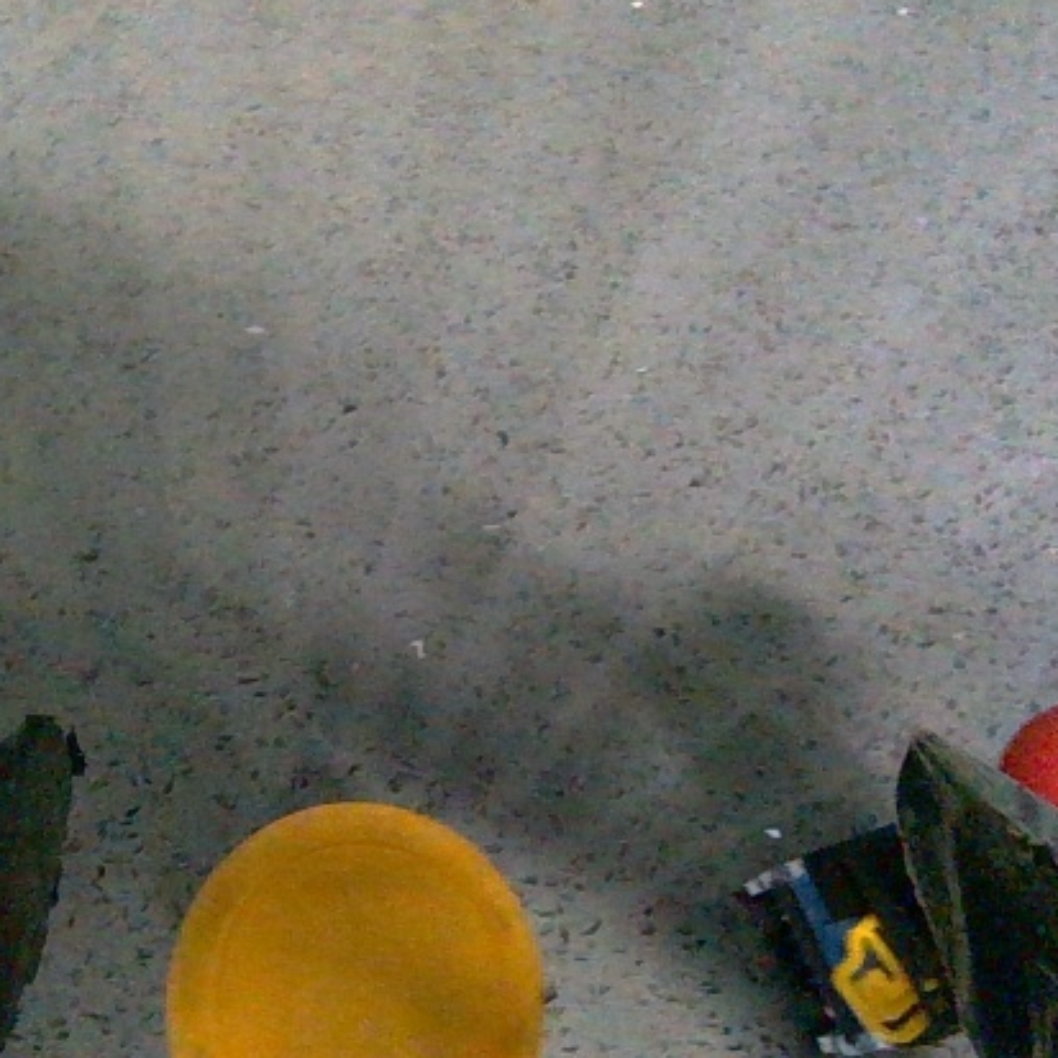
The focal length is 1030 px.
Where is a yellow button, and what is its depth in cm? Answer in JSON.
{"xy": [354, 974], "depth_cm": 9.8}
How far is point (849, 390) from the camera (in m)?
0.25
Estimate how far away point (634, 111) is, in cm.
29.8
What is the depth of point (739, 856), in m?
0.19
